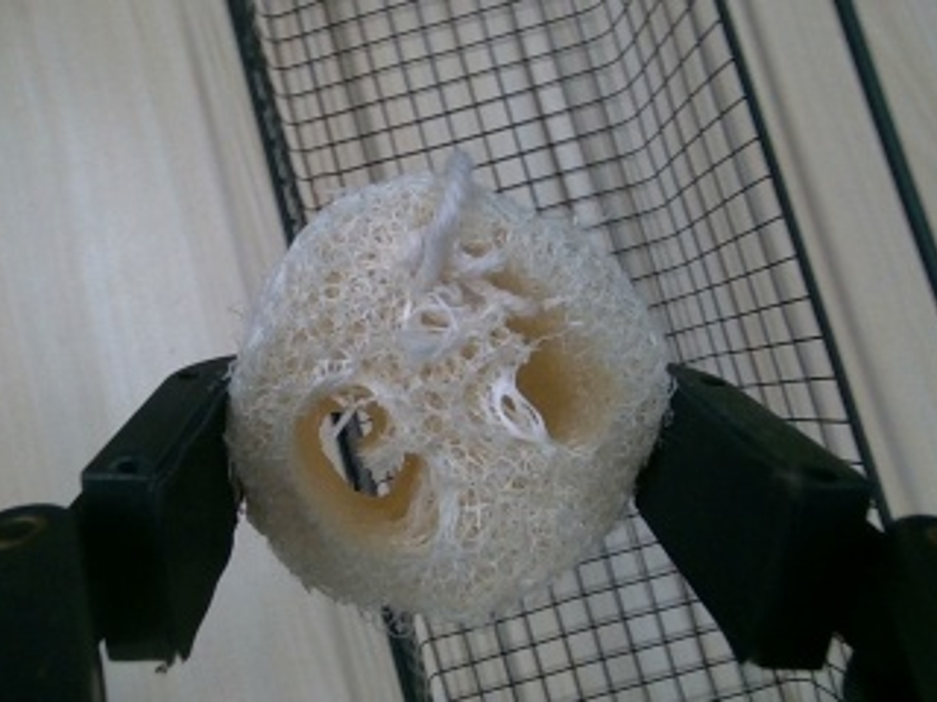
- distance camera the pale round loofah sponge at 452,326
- 70 mm
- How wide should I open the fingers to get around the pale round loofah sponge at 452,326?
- 50 mm
